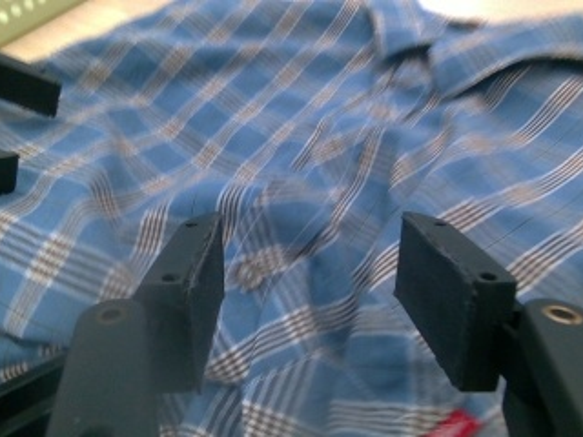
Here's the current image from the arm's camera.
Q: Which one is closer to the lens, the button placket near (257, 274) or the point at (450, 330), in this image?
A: point at (450, 330)
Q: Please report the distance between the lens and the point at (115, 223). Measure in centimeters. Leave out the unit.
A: 22.2
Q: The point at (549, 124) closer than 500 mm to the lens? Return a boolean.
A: True
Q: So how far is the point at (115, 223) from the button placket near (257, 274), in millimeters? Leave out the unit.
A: 90
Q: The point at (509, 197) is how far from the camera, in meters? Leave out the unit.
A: 0.206
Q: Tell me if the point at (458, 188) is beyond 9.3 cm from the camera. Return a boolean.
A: True
